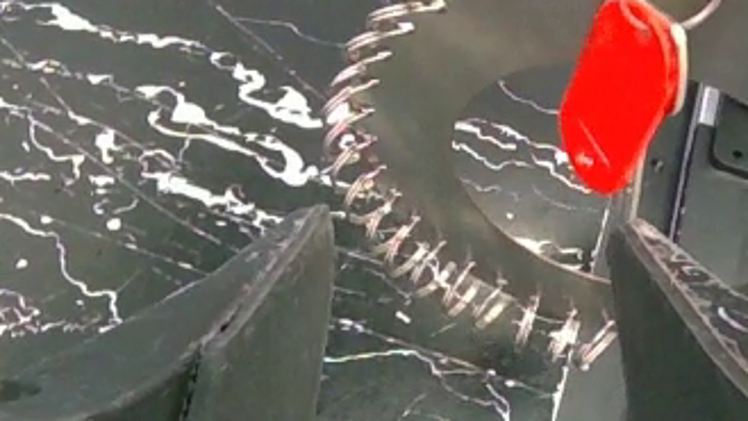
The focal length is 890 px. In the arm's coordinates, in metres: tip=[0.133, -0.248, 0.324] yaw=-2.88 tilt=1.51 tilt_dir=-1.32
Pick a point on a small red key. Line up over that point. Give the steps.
Small red key: at (621, 89)
Going straight down, the gripper lands at: (470, 271)
Gap right in the picture ~ 0.023 m
Gap up in the picture ~ 0.019 m
Picture right, in the arm's axes = (cos(yaw), sin(yaw)) = (cos(-2.88), sin(-2.88)) = (-0.966, -0.259)
Picture up, in the arm's axes = (-sin(yaw), cos(yaw)) = (0.259, -0.966)
Move = gap right * picture right + gap up * picture up = 0.023 * (-0.966, -0.259) + 0.019 * (0.259, -0.966) = (-0.017, -0.024) m
Goal = tip + move = (0.133, -0.248) + (-0.017, -0.024) = (0.116, -0.272) m
Distance to move = sqrt((-0.017)**2 + (-0.024)**2) = 0.029 m
Lined up before the move (within 0.02 m)? 0.029 >= 0.02, so no
